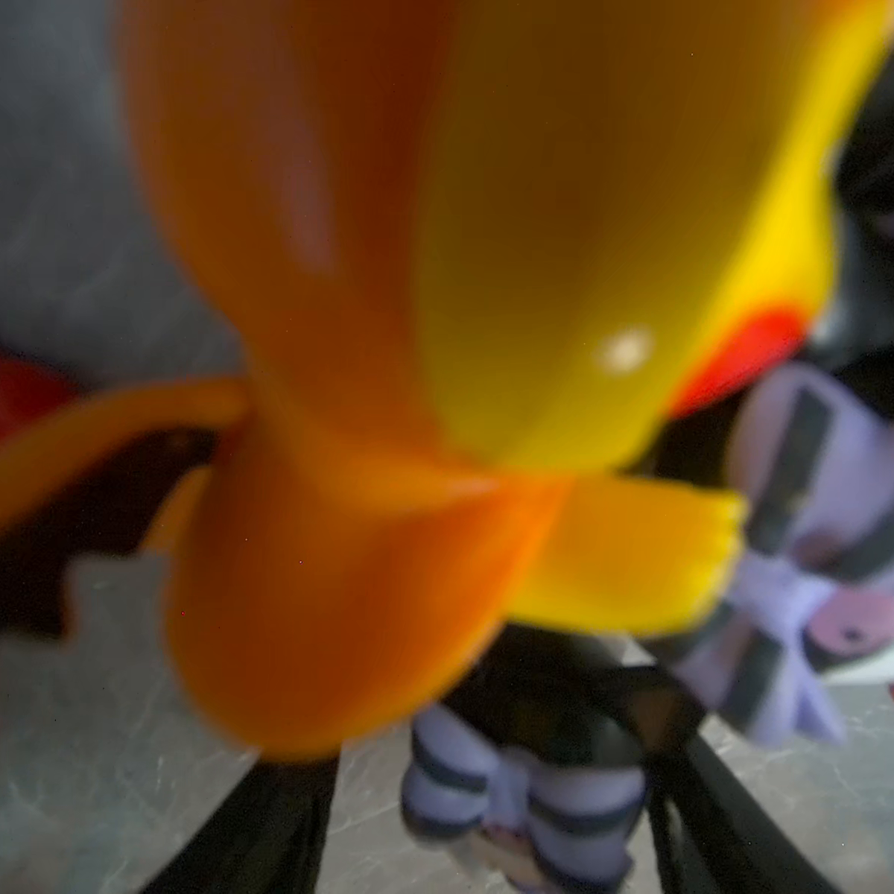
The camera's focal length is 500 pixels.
gap fingertips the black-purple horned figurine located at (x=520, y=798): 3.1 cm
